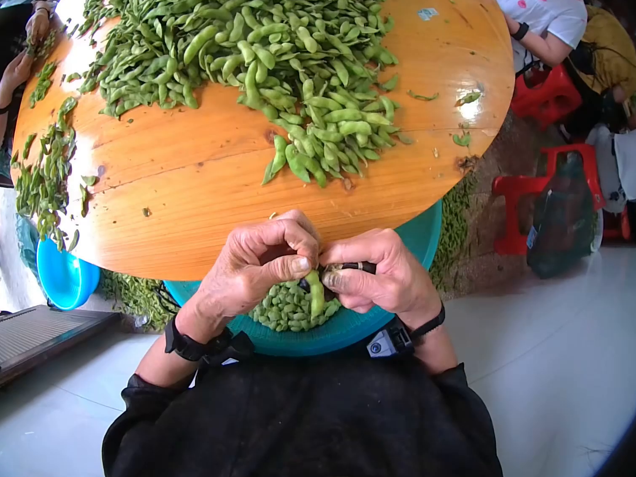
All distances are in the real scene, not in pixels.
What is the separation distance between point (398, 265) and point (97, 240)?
1.218 ft

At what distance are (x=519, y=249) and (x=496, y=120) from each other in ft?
3.943

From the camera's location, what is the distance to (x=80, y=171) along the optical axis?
24.8 centimetres

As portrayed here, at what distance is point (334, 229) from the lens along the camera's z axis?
0.287 m

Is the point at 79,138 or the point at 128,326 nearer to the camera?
the point at 79,138

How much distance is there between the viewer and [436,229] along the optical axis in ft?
1.112

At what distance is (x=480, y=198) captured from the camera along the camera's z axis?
1135 millimetres

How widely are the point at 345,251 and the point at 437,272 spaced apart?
1.067 meters

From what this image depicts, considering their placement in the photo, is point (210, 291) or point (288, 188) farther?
point (288, 188)

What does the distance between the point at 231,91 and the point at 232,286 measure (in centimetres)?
22.9

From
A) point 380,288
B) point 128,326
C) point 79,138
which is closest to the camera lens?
point 380,288

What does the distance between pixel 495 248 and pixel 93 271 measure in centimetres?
198.7

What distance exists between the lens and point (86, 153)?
248 millimetres

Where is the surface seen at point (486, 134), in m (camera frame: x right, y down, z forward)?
(0.250, -0.142, 0.296)

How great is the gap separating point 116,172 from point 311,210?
0.262 m

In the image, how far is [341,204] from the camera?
0.936 ft

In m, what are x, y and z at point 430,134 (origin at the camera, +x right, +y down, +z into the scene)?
(0.146, -0.128, 0.287)

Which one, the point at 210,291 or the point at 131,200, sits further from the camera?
the point at 131,200

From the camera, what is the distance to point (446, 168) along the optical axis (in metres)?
0.292

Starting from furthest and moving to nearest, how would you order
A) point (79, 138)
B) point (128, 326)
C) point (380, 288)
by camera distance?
1. point (128, 326)
2. point (79, 138)
3. point (380, 288)

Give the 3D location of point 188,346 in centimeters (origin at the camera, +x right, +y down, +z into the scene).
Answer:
(-13.7, 12.2, 24.0)

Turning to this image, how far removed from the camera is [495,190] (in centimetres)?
112.1

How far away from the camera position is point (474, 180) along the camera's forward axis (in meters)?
1.120
